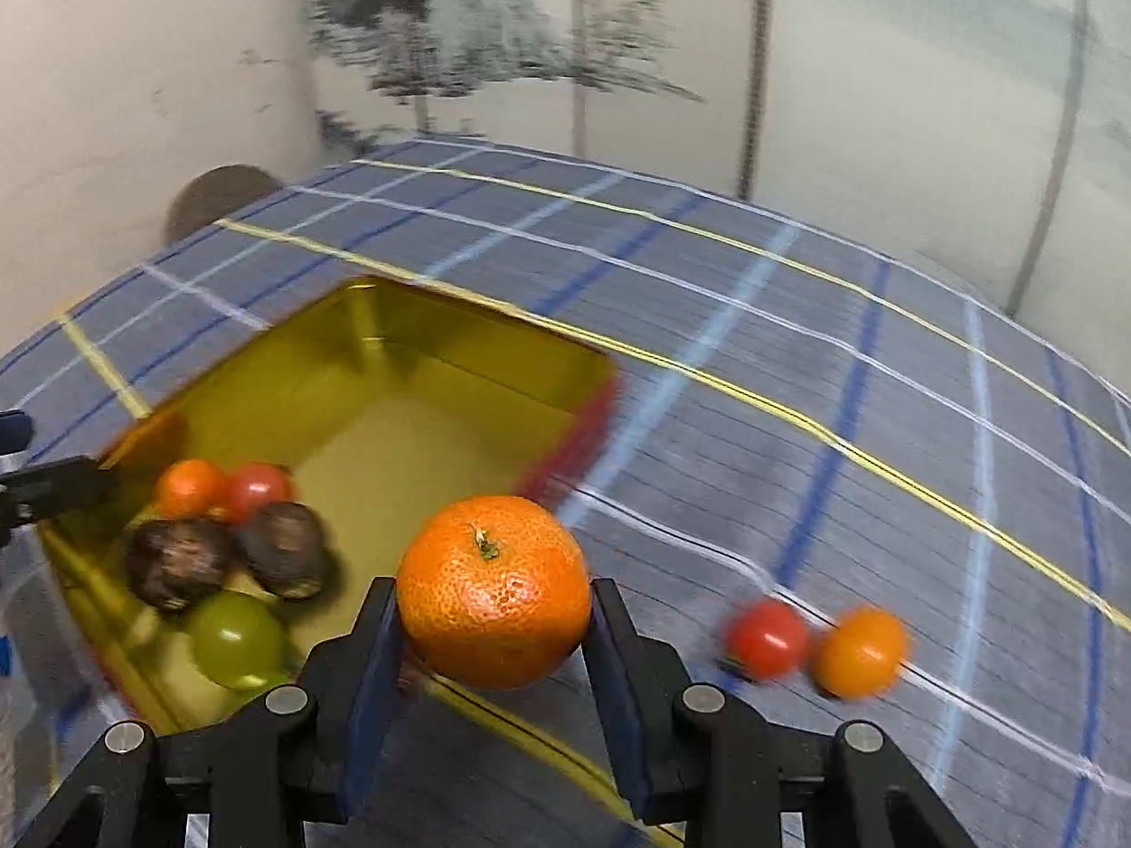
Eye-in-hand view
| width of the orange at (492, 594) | 4 cm. |
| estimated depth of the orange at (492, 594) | 10 cm. |
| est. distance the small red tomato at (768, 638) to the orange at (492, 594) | 13 cm. |
